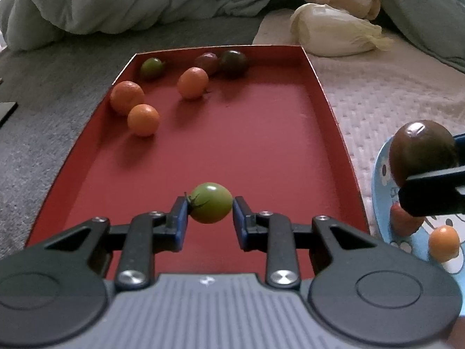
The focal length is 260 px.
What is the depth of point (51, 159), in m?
0.252
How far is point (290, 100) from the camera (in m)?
0.291
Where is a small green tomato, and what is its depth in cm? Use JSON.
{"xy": [211, 202], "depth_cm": 14.6}
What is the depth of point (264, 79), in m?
0.325
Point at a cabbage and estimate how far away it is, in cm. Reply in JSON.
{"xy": [333, 29], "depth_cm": 33.8}
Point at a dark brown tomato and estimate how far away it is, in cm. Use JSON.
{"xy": [422, 153], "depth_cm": 8.3}
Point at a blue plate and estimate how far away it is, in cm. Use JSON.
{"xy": [379, 165], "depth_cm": 19.2}
